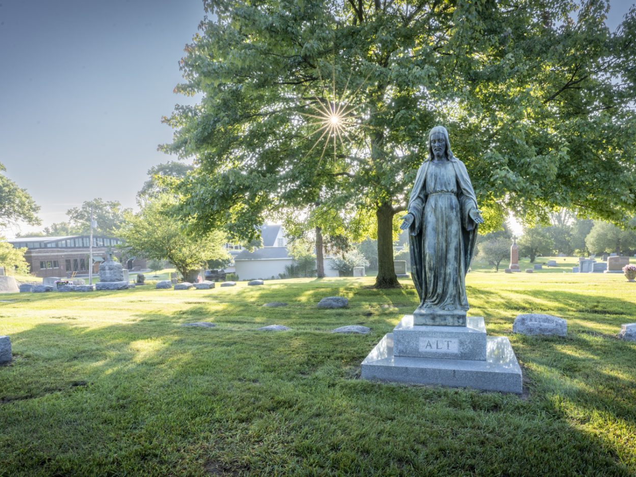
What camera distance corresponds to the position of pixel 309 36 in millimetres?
9397

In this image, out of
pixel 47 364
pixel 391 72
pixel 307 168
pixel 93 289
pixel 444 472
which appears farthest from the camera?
pixel 93 289

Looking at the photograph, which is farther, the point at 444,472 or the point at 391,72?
the point at 391,72

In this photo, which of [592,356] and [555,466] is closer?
[555,466]

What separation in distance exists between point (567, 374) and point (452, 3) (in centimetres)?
1060

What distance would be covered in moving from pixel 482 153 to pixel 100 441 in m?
9.77

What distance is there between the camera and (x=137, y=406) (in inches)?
144

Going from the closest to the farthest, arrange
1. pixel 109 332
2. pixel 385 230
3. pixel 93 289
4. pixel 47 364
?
pixel 47 364 < pixel 109 332 < pixel 385 230 < pixel 93 289

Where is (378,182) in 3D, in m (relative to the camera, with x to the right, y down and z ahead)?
(1.91, -1.75, 11.35)

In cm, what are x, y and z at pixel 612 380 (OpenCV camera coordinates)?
(348, 167, 424)

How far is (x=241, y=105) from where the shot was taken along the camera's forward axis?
37.1ft

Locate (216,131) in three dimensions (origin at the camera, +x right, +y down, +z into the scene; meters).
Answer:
(-3.21, -3.41, 11.44)

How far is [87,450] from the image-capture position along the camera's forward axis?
2898 mm

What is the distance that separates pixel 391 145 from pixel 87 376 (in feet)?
34.9

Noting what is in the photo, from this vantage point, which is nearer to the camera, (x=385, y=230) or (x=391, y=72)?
(x=391, y=72)

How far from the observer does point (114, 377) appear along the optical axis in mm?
4453

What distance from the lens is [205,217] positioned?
442 inches

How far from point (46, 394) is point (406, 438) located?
3.82m

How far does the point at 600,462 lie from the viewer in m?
2.72

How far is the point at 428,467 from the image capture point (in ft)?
8.76

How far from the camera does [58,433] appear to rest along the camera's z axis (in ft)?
10.2

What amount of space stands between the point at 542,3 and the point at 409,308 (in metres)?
10.4

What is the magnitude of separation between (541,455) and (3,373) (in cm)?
599
